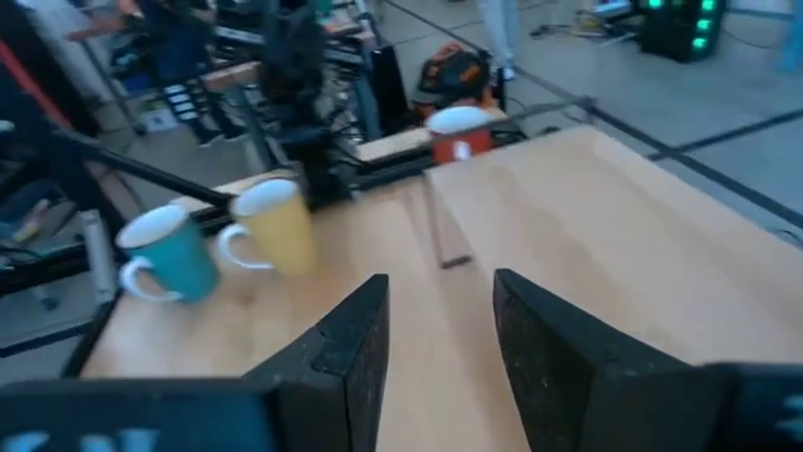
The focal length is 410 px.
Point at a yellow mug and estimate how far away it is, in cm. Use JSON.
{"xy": [269, 211], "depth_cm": 51.9}
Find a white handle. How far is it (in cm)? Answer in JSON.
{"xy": [235, 230], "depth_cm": 52.8}
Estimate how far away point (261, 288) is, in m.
0.581
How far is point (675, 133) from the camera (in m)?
2.107
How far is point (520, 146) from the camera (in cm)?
44.8
